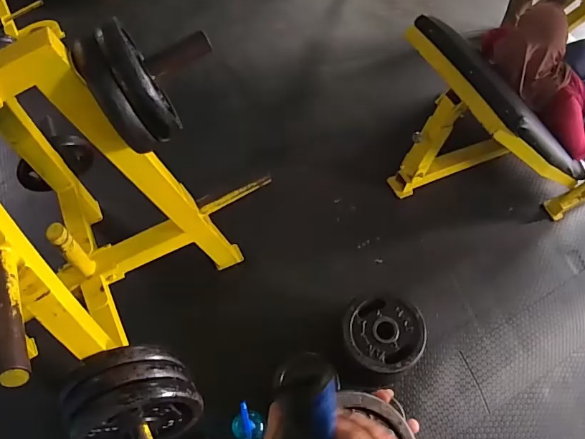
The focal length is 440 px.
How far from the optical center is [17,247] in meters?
0.558

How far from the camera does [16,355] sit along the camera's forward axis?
1.413ft

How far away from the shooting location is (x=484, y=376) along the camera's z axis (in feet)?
4.198

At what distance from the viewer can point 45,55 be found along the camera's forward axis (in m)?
0.543

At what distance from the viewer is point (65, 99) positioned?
61.5 centimetres

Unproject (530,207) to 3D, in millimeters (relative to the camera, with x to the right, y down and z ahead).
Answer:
(944, -83, 1585)

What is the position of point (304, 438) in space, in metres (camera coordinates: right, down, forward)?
(0.010, 0.170, 0.315)

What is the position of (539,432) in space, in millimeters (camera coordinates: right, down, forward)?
(848, 676, 1197)

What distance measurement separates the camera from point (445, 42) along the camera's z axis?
1.106 metres

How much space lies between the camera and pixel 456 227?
1496mm

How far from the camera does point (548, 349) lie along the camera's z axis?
1336mm

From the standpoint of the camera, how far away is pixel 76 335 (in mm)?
719
